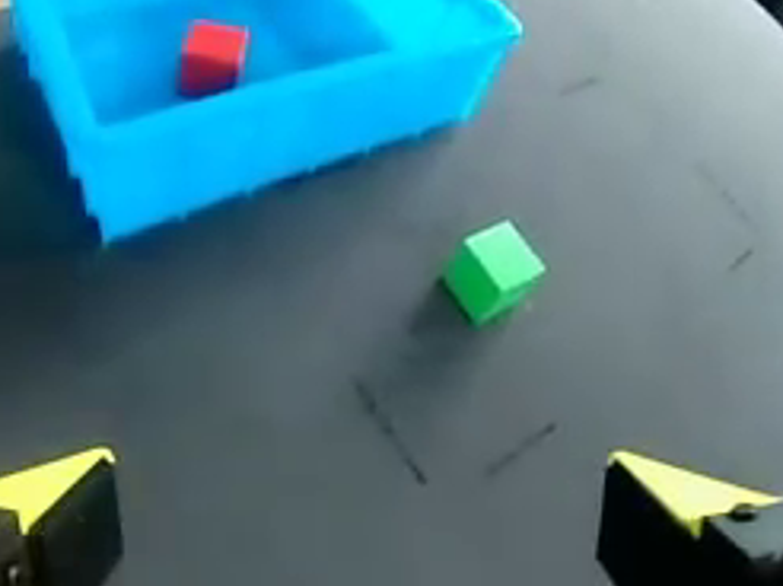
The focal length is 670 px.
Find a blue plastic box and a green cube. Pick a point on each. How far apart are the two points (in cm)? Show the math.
Blue plastic box: at (396, 20), depth ≈ 39.6 cm
Green cube: at (494, 269), depth ≈ 28.3 cm
Difference in the image plane ≈ 14.6 cm
Depth difference = 39.6 - 28.3 = 11.3 cm
Straight-line distance = sqrt(difference in the image plane^2 + depth difference^2) = sqrt(14.6^2 + 11.3^2) = 18.5 cm
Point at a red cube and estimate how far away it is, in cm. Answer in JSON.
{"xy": [211, 62], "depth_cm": 31.4}
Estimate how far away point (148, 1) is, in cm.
36.7
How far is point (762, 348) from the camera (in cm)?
33.6
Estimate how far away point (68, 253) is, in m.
0.27
